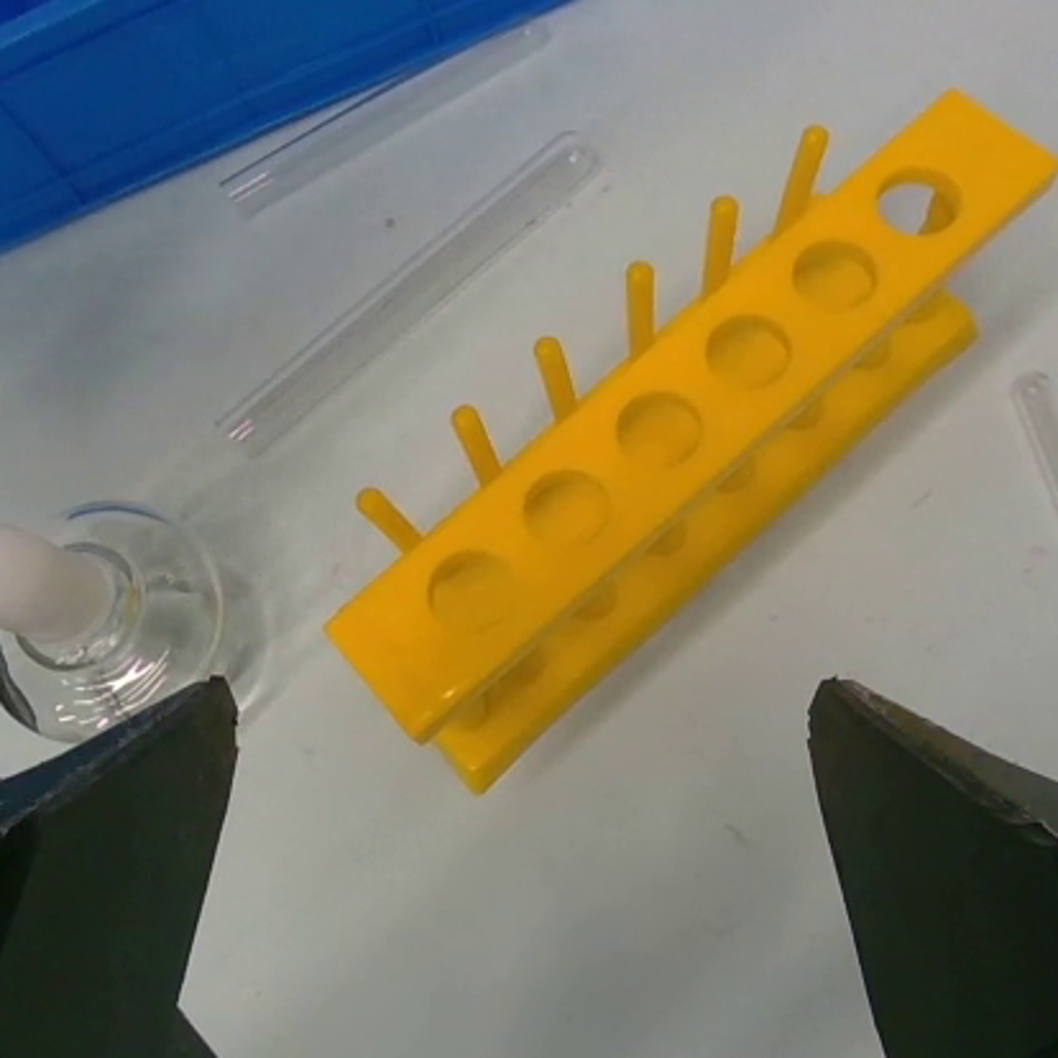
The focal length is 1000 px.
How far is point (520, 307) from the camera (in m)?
0.378
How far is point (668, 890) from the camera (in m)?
0.309
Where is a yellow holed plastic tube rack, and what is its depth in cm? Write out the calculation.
Location: (586, 537)
Endpoints: (373, 688), (993, 117)
Apparent span = sqrt((993 - 373)^2 + (688 - 117)^2) = 843 px
Real span: about 22.7 cm
Depth = focal length * real span / apparent span = 1000 * 22.7 / 843 = 26.9 cm
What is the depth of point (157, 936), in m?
0.119
